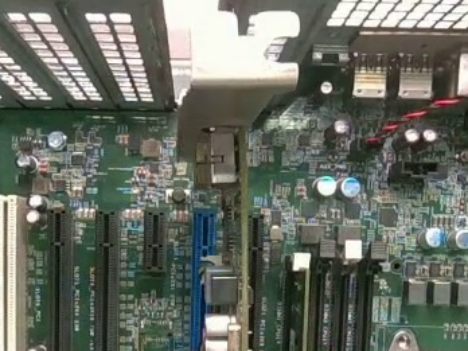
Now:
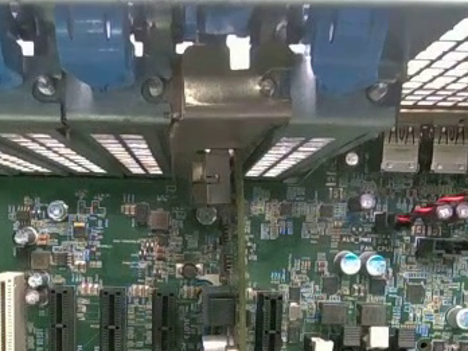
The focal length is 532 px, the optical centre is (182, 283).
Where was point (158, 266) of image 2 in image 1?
[149, 192]
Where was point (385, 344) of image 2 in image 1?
[359, 257]
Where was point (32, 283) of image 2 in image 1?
[33, 202]
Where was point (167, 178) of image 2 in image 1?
[158, 109]
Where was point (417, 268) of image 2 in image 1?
[389, 193]
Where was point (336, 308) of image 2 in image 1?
[314, 229]
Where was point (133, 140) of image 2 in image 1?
[123, 27]
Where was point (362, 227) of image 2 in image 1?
[338, 155]
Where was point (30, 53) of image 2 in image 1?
out of view
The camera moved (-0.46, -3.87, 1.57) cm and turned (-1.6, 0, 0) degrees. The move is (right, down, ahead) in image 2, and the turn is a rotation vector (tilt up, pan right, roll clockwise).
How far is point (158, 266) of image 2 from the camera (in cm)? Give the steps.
In image 1: (149, 192)
Lens distortion: small
Without the rotation = (149, 192) rotated by (1.6, 0, 0) degrees = (149, 177)
Disparity in y = 177 - 266 = -89 px
Pixels from centre = 177 - 283 = -106 px
Depth = (focal length * move down - pixels from centre * move ahead) / disparity = (532 * (-3.87) - (-106) * 1.57) / (-89) = (-2058.84 - (-166.42)) / (-89) = -1892.42 / (-89) = 21.3 cm
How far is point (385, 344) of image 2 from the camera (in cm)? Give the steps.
In image 1: (359, 257)
Lens distortion: small
Without the rotation = (359, 257) rotated by (1.6, 0, 0) degrees = (359, 242)
Disparity in y = 242 - 344 = -102 px
Pixels from centre = 242 - 283 = -41 px
Depth = (focal length * move down - pixels from centre * move ahead) / disparity = (532 * (-3.87) - (-41) * 1.57) / (-102) = (-2058.84 - (-64.37)) / (-102) = -1994.47 / (-102) = 19.6 cm
